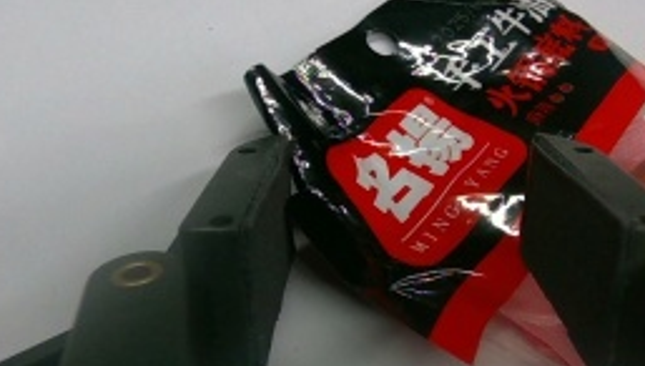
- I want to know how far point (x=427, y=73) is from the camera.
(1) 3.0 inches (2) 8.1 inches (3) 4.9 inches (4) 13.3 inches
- 3
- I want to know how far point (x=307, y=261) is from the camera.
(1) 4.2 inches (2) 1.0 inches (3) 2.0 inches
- 1
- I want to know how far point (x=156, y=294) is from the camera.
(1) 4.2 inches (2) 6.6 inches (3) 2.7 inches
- 3
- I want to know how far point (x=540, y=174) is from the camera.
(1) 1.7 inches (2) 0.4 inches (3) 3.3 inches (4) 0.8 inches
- 3
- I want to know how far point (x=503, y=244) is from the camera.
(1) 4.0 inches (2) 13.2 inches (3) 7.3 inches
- 1
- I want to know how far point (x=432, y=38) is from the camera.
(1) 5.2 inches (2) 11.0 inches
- 1
